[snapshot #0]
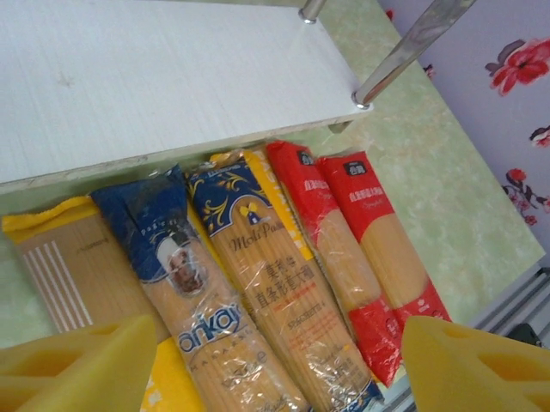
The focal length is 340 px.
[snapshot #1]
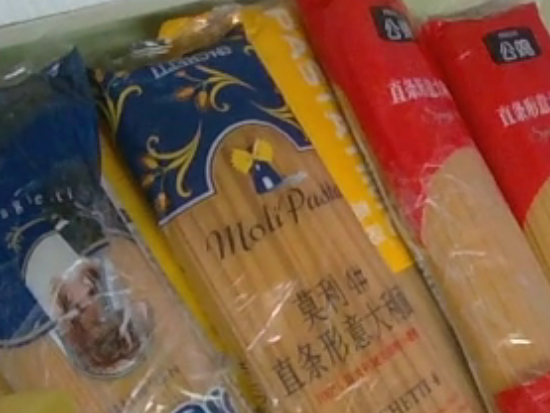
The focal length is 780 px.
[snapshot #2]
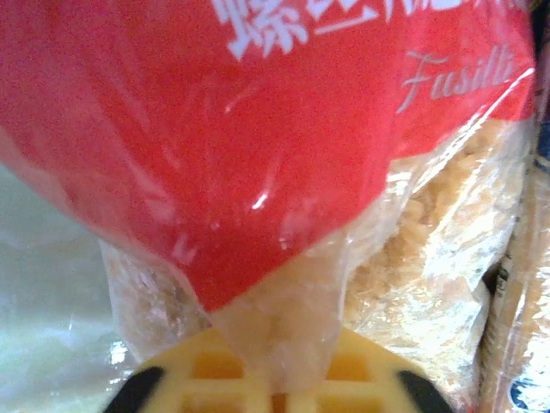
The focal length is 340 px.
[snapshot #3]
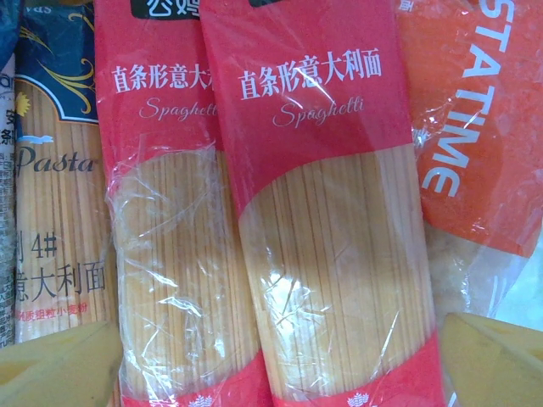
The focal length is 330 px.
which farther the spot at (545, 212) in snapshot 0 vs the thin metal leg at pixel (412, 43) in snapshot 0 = The spot at (545, 212) in snapshot 0.
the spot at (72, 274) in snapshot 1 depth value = 28.7 cm.
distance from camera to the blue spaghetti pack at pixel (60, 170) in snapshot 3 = 15.7 cm.
